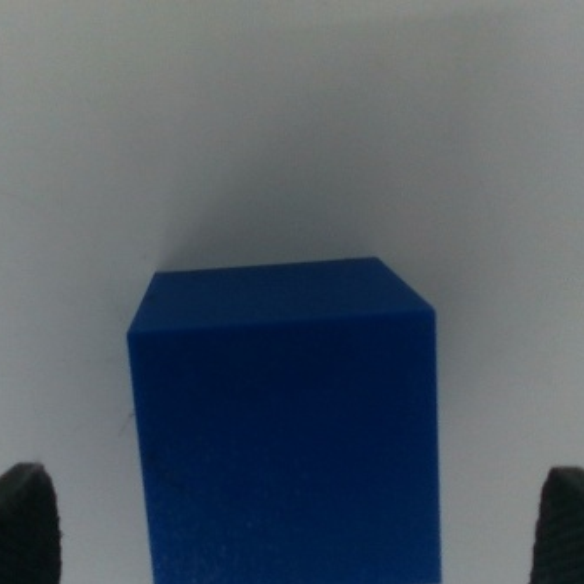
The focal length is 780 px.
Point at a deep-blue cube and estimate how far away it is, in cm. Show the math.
Position in the image: (282, 350)
Edges: (139, 443), (435, 415)
Size in pixels = sqrt((435 - 139)**2 + (443 - 415)**2) = 297 px
Actual size ~ 5.0 cm
Depth = focal length * actual size / size in pixels = 780 * 5.0 / 297 = 13.1 cm
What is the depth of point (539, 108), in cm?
16.5
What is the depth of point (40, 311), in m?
0.173
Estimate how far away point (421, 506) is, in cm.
13.4
